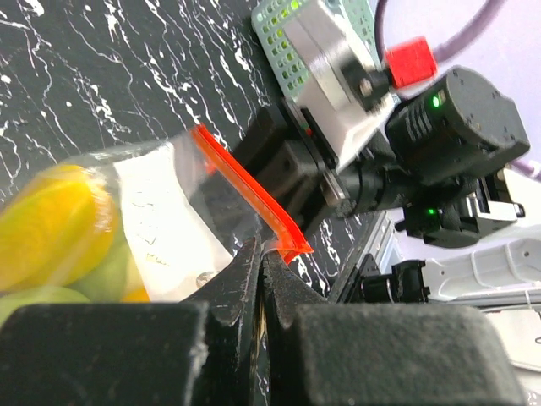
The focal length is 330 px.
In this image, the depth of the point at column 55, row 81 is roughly 30.6 cm.
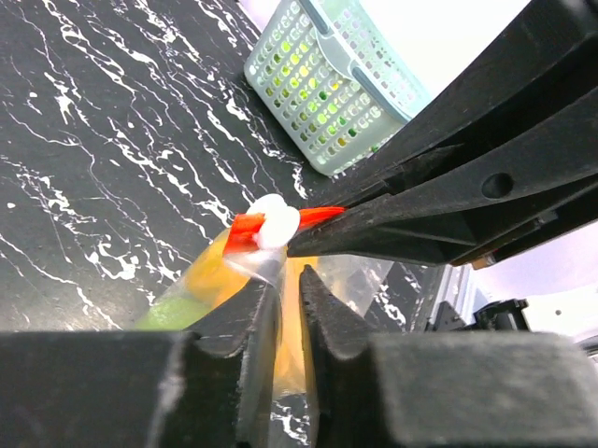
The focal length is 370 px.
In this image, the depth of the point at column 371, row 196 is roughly 14.3 cm.
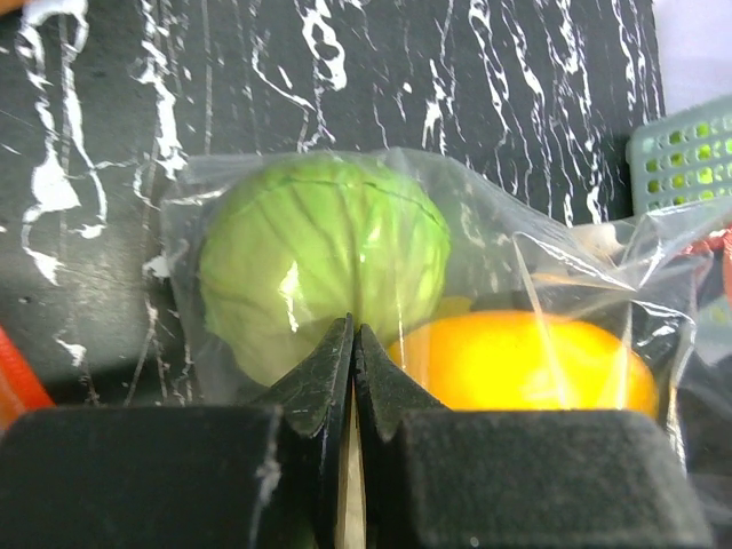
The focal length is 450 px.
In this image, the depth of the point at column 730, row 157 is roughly 39.7 cm.
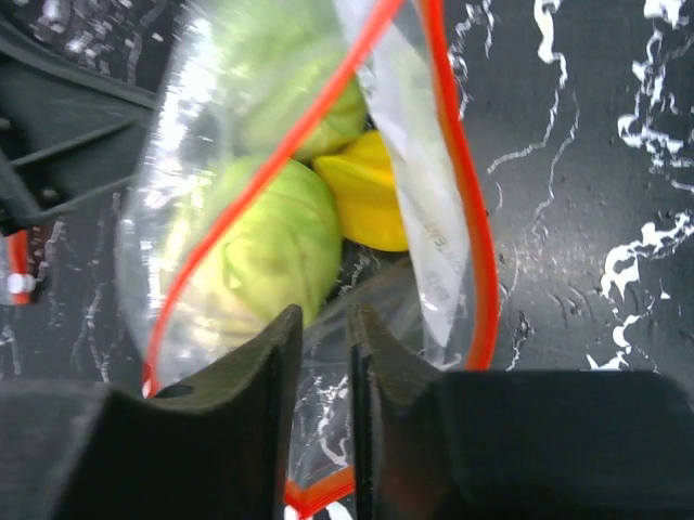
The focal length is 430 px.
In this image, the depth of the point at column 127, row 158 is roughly 18.1 cm.
